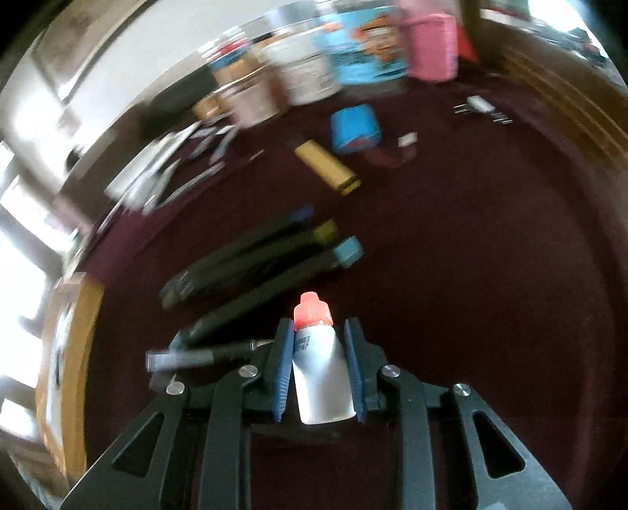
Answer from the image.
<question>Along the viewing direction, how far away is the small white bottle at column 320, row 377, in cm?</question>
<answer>9.9</answer>
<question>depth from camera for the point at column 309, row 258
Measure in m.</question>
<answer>0.159</answer>
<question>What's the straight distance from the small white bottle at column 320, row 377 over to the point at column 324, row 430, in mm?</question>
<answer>43</answer>
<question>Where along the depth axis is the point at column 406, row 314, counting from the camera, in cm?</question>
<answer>12.9</answer>
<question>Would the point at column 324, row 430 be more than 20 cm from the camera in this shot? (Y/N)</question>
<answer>N</answer>
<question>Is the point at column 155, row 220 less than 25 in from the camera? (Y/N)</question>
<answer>Y</answer>
